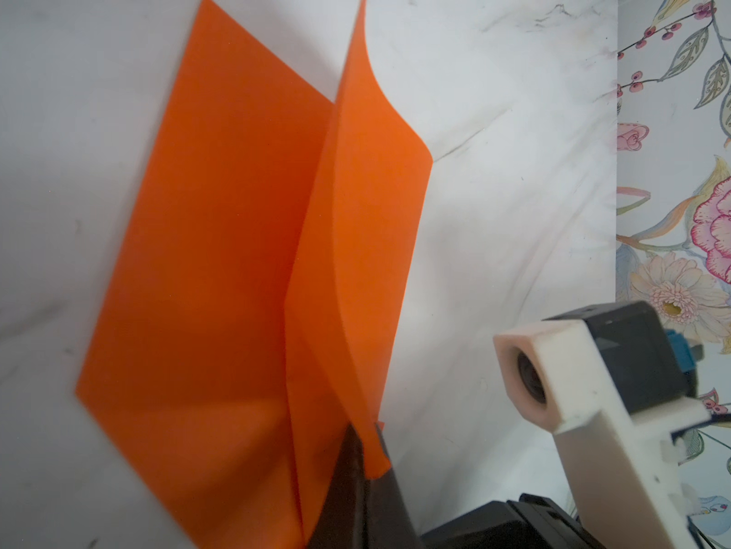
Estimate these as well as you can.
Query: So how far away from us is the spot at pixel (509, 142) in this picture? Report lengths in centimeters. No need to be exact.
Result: 22 cm
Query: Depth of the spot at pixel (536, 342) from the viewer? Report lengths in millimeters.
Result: 101 mm
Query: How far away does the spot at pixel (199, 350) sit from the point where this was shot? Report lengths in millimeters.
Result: 83 mm
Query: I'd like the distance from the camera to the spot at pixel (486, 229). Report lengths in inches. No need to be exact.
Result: 8 in
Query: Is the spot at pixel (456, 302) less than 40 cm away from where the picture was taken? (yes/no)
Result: yes
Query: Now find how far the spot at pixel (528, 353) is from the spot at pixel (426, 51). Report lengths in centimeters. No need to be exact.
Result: 14 cm
